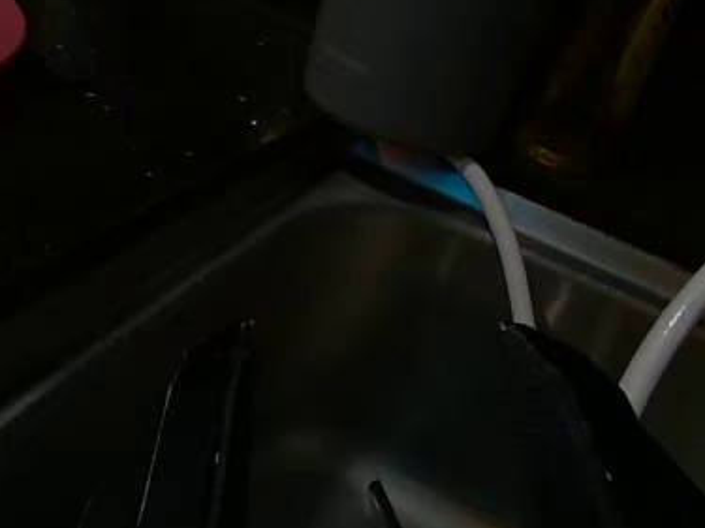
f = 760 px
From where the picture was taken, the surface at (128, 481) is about 7.4 cm away.
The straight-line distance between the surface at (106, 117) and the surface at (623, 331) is 27.9 cm.
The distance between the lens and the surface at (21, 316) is 22.5 cm.
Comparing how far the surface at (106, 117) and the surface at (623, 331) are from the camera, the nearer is the surface at (106, 117).
